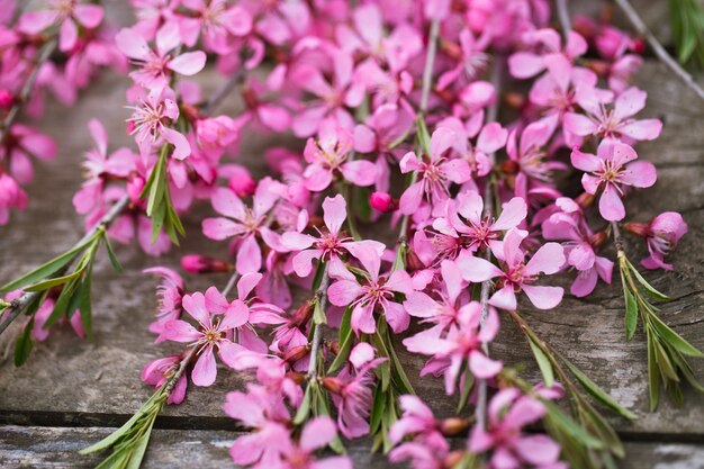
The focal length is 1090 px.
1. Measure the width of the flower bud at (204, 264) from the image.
0.4 centimeters
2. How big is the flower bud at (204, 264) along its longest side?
1.3 centimeters
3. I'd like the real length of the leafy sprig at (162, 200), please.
2.4 centimeters
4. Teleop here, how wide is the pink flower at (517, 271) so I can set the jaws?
2.4 centimeters
